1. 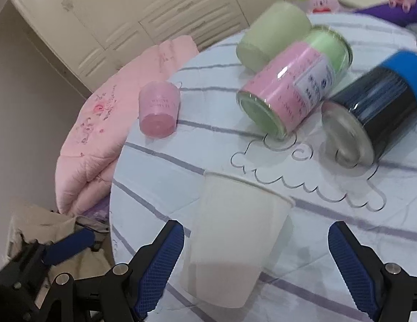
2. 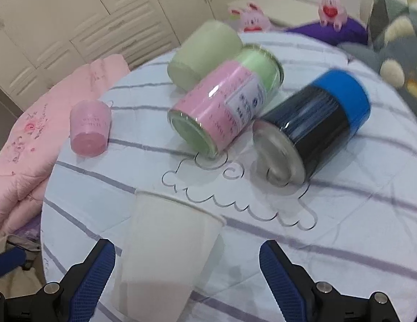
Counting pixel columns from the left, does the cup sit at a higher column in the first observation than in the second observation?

yes

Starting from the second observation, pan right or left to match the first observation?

left

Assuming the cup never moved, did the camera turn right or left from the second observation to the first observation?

left

